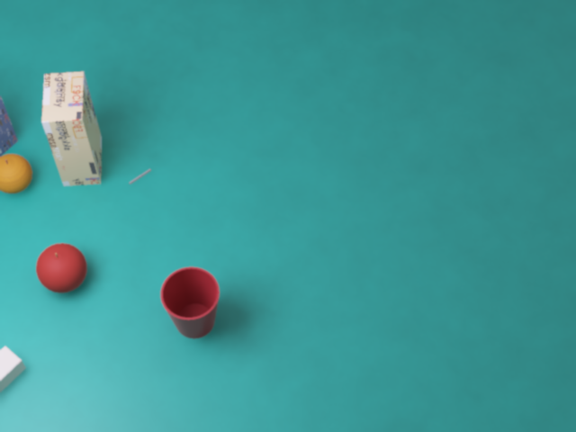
1. How much distance separates the camera from the point at <63, 149>? [metres] No need to be exact. Number only.
1.6
2. Find the distance between the cup seen at <191, 301> and the camera. [metres] No need to be exact. Number only.
1.6
3. Give me the range from the camera to the box seen at <72, 128>. [metres] No need to be exact. Number only.
1.5
